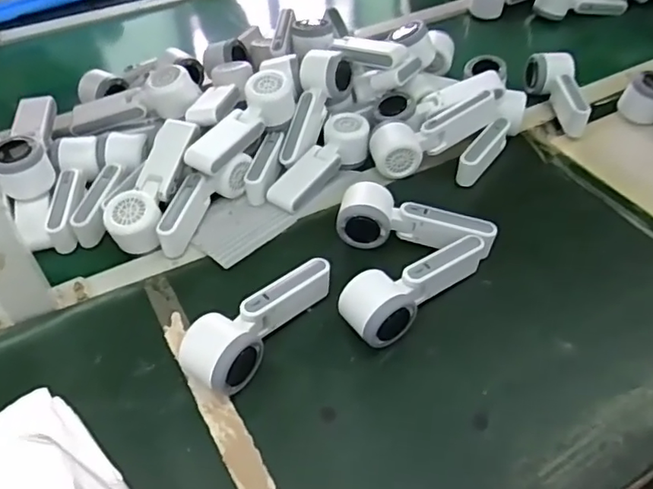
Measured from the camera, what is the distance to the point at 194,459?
0.469 meters

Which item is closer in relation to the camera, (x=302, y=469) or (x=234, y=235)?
(x=302, y=469)

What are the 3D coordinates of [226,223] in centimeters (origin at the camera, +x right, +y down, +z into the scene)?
(-11.7, -2.5, 66.8)

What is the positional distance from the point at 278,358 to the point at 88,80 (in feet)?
1.675

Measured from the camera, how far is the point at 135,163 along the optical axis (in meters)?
0.699

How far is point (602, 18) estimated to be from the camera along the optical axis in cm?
103.0

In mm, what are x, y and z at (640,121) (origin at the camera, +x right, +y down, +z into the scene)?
(429, -168, 781)

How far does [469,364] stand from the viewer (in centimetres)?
53.2

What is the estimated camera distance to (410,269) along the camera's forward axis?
552 mm

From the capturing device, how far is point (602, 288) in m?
0.606

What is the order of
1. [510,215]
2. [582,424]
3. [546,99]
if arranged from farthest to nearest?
[546,99]
[510,215]
[582,424]

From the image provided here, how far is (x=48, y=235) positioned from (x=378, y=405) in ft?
1.341

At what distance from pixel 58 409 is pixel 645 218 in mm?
646

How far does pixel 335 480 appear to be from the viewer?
0.455m

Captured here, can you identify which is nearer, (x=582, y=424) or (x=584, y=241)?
(x=582, y=424)

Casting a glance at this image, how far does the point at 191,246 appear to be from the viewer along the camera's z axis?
635mm

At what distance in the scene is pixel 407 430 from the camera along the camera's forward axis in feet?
1.586

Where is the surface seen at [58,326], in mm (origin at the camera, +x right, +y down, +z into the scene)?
(-257, 79, 546)

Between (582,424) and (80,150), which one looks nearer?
(582,424)

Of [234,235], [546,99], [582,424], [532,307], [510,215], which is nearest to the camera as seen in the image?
[582,424]

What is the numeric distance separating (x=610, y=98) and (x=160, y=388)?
719 mm

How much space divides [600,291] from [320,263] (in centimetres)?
29.9

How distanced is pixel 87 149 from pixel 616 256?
634 millimetres
